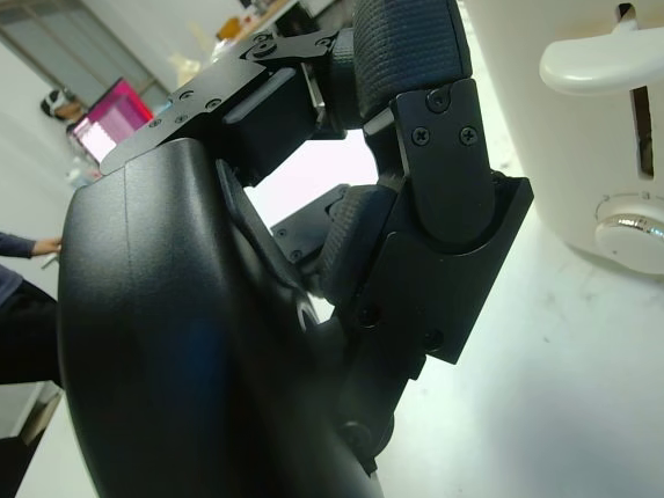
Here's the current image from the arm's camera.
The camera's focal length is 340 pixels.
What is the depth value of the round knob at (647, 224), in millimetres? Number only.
131
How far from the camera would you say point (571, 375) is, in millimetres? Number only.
172
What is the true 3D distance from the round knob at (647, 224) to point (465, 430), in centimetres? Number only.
12.8
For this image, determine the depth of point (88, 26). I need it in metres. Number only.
3.392
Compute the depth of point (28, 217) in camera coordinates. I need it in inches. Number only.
88.9
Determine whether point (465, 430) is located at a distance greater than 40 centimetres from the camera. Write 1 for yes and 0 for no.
0
